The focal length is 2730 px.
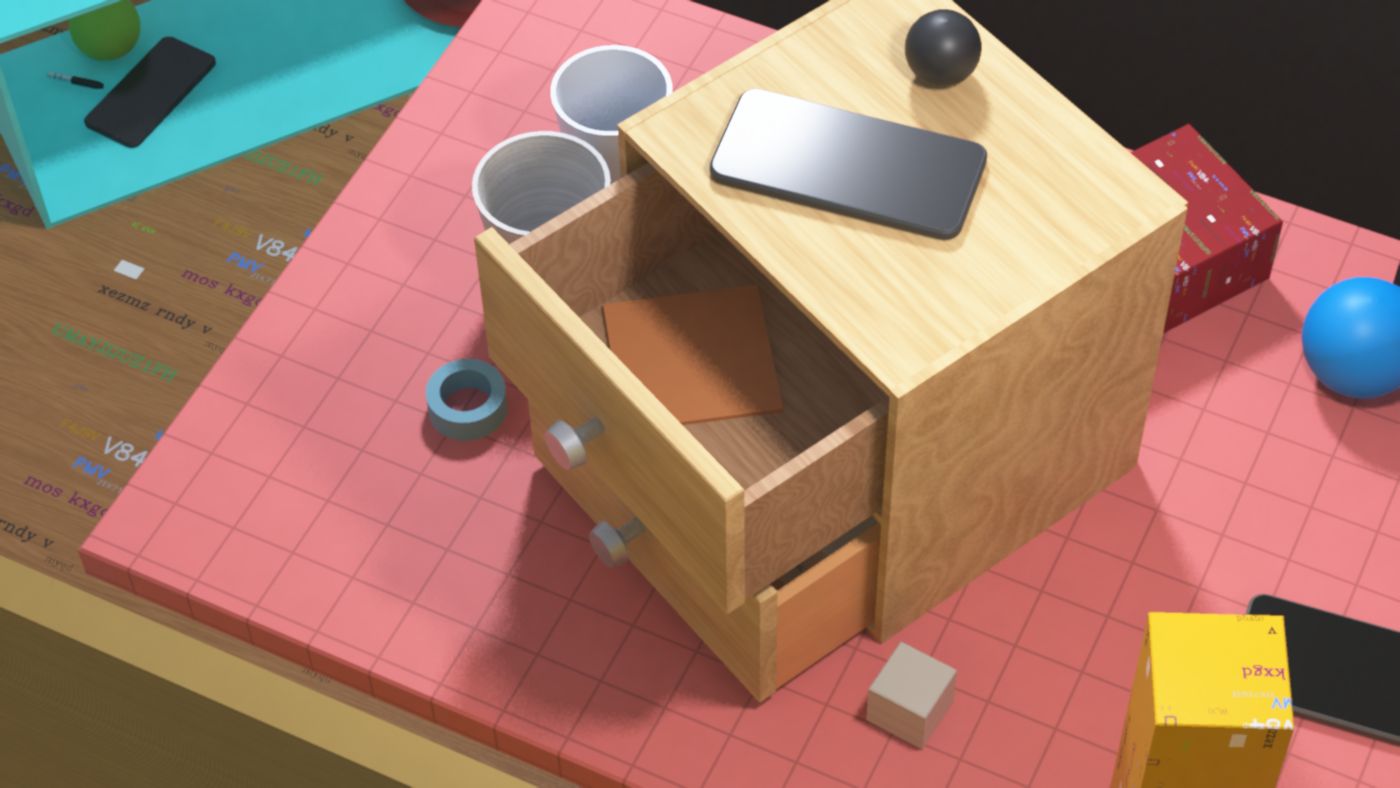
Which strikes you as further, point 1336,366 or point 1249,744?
point 1336,366

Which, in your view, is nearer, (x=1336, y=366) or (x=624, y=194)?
(x=624, y=194)

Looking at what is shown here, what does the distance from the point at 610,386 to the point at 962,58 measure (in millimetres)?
272

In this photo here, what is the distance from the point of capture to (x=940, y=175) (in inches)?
57.94

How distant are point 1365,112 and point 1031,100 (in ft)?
1.899

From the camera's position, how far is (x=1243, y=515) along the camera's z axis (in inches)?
64.48

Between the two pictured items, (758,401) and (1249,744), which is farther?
(758,401)

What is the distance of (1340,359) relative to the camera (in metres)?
1.642

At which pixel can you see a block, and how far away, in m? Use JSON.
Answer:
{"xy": [911, 695], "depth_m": 1.526}

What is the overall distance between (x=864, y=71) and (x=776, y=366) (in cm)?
17.4

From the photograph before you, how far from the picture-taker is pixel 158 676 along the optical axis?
104.6 cm

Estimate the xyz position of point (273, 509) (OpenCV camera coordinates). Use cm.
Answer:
(-25.8, 7.0, 165.2)

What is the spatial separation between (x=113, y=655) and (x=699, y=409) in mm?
537

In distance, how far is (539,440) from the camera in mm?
1638

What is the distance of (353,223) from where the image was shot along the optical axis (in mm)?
1785

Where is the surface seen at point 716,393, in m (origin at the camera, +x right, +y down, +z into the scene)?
(0.009, 0.000, 1.536)

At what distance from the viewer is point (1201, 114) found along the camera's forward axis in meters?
2.082

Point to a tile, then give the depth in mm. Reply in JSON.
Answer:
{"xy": [699, 352], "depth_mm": 1554}

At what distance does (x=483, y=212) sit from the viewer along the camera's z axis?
165.3cm
